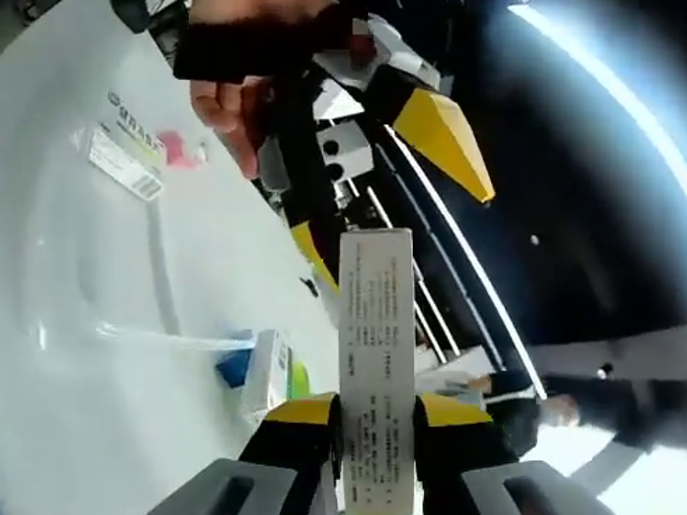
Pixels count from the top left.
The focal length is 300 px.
**Question:** ok so pixel x=248, y=115 and pixel x=602, y=240, which one is further away from the camera in this shot
Format: JSON
**Answer:** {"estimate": "pixel x=602, y=240"}

**Question:** what's the real distance pixel x=170, y=480 to pixel x=575, y=146
Measure in inches. Format: JSON
**Answer:** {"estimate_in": 103.6}

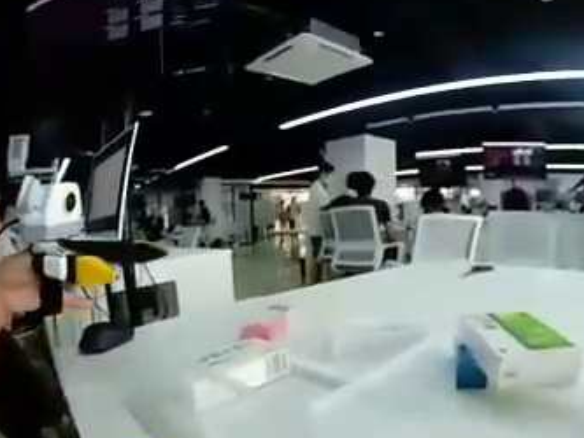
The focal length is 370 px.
**Question:** ok so pixel x=332, y=235 and pixel x=460, y=430, which one is further away from the camera in this shot
Format: JSON
**Answer:** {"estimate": "pixel x=332, y=235"}

**Question:** what's the real distance pixel x=437, y=402 to pixel x=505, y=167
Measure in inches. Format: JSON
**Answer:** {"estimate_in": 136.1}

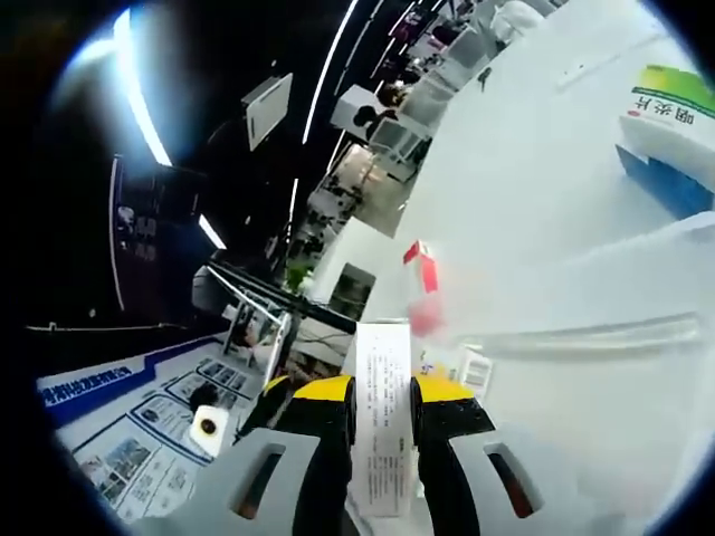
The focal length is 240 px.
**Question:** ok so pixel x=575, y=261 and pixel x=432, y=154, which one is further away from the camera in this shot
Format: JSON
**Answer:** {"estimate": "pixel x=432, y=154"}

**Question:** what's the real distance pixel x=259, y=431 to pixel x=575, y=261
Measure in inches. Format: JSON
**Answer:** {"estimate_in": 8.4}

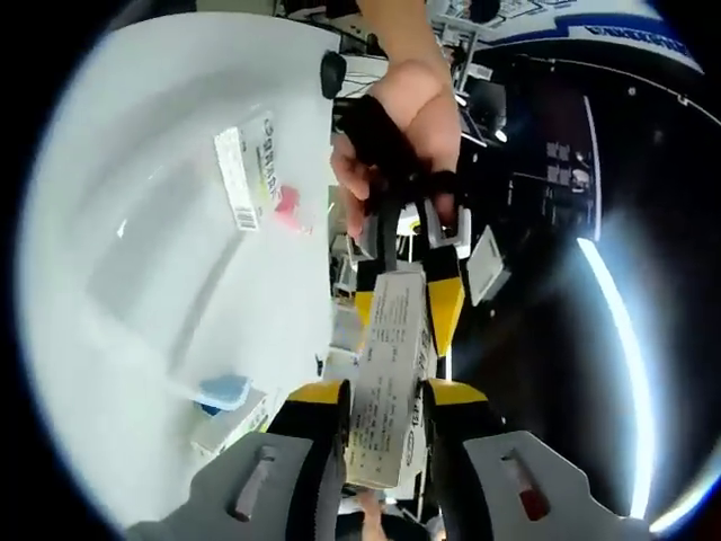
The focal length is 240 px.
**Question:** ok so pixel x=206, y=197 and pixel x=561, y=387, which one is further away from the camera in this shot
Format: JSON
**Answer:** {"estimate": "pixel x=561, y=387"}

**Question:** what's the real distance pixel x=531, y=329 to pixel x=206, y=197
Measure in inches. Format: JSON
**Answer:** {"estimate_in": 115.2}

